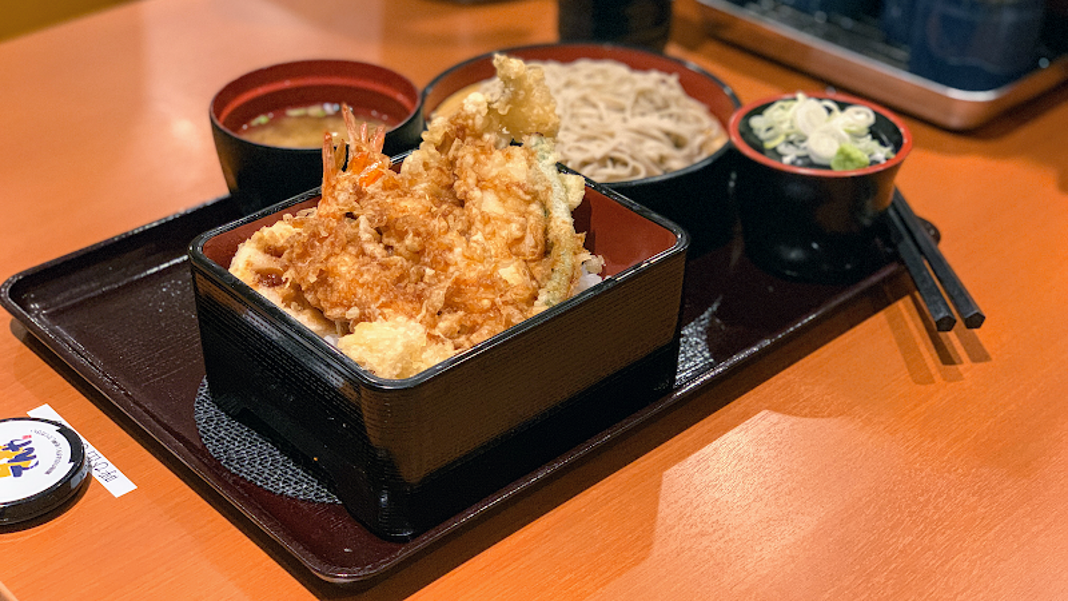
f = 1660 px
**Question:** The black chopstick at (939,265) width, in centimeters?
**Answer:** 0.8 cm

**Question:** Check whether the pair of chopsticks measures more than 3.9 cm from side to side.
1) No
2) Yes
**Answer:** 1)

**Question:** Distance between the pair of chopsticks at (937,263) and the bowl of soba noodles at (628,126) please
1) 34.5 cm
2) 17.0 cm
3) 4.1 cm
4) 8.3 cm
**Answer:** 2)

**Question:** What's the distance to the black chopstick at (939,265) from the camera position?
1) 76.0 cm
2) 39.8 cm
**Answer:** 1)

